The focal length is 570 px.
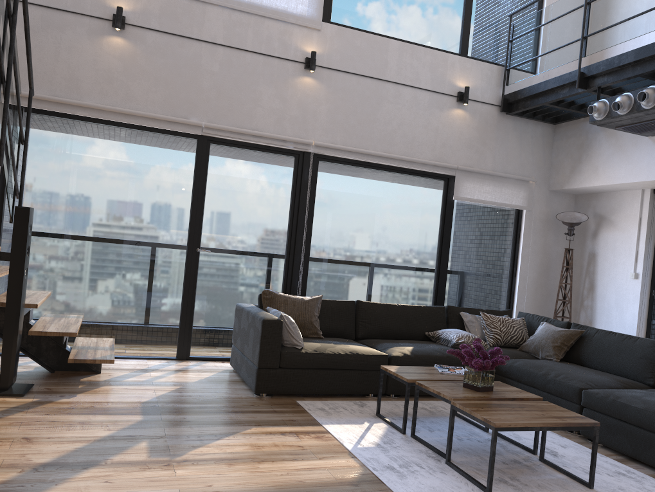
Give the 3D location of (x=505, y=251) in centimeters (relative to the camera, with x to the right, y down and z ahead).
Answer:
(200, 6, 641)

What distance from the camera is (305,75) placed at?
5.46 m

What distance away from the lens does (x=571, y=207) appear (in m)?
6.62

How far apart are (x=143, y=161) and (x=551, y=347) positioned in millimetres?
3889

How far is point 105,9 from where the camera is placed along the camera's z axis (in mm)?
4828

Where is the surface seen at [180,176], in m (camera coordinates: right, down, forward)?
(-1.32, -0.62, 5.14)

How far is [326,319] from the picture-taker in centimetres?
504

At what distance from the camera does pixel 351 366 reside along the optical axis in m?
4.36

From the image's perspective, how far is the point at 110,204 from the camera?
4.94 meters

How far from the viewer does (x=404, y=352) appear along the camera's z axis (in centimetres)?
460

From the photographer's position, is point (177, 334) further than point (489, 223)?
No

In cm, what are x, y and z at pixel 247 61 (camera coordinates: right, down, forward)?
(-73, -169, 526)

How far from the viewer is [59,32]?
471 cm

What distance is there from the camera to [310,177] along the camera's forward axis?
5474 millimetres

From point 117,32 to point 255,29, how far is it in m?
1.21

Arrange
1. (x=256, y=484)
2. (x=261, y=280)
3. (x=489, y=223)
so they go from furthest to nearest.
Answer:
(x=489, y=223), (x=261, y=280), (x=256, y=484)

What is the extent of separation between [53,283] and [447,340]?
135 inches

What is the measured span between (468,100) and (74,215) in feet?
13.4

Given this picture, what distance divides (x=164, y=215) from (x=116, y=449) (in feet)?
8.52

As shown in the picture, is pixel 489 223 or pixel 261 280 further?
pixel 489 223

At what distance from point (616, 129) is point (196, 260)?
4.00m

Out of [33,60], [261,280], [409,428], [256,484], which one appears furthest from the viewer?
[261,280]

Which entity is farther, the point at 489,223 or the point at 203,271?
the point at 489,223
